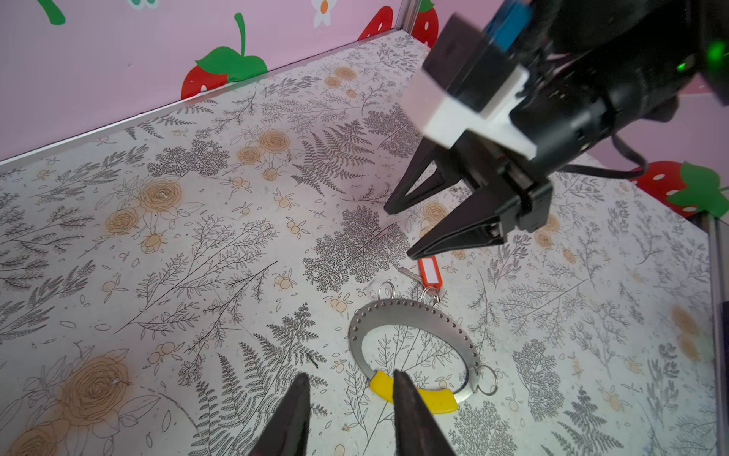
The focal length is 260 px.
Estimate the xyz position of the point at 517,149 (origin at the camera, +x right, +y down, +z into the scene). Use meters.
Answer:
(0.109, -0.056, 0.169)

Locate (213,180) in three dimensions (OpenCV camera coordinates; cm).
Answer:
(-16.3, -6.4, 29.7)

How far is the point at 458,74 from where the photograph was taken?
0.117 m

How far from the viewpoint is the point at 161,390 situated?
197 mm

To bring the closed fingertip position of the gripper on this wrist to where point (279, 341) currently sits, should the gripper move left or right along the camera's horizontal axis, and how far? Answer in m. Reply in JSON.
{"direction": "left", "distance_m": 0.066}

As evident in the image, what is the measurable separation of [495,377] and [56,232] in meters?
0.441

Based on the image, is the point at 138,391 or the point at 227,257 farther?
the point at 227,257

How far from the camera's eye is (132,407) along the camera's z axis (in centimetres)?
18.9

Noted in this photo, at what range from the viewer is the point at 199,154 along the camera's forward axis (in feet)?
1.020

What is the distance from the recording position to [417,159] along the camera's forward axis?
21.9cm

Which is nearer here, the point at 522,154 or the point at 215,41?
the point at 522,154

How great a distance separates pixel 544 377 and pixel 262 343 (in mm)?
287

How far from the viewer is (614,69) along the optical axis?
16.3cm

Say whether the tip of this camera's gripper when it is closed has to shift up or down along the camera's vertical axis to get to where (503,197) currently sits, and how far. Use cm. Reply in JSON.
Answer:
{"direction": "up", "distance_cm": 7.7}

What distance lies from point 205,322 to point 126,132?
9.82 inches

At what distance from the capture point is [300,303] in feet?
0.821

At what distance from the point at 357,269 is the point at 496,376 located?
0.171 m

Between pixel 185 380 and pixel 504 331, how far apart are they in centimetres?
31.0

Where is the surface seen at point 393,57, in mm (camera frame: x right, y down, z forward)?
(82, -355, 529)

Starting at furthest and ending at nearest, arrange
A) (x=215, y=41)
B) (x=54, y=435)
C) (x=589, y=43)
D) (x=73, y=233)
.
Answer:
(x=215, y=41) > (x=73, y=233) > (x=54, y=435) > (x=589, y=43)

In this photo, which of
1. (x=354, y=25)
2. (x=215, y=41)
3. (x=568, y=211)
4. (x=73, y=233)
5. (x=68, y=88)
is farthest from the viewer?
(x=354, y=25)

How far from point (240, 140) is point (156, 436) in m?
0.297

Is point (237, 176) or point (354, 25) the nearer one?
point (237, 176)

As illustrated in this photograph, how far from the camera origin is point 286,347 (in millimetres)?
229

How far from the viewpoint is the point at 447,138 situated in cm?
13.7

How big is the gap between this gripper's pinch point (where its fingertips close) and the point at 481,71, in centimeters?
13.9

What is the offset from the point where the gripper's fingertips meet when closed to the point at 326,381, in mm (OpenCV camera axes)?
(-23, 65, 129)
